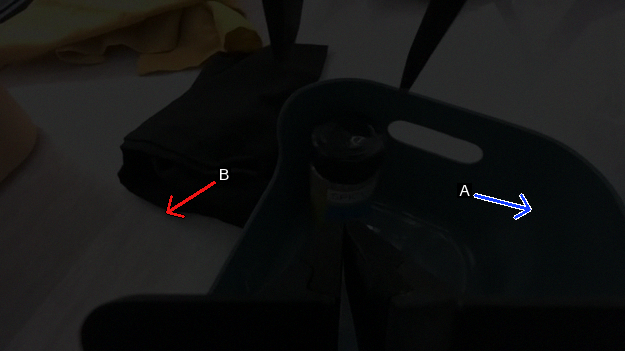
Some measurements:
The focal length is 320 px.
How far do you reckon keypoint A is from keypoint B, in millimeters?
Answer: 282 millimetres
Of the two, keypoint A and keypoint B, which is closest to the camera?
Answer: keypoint A
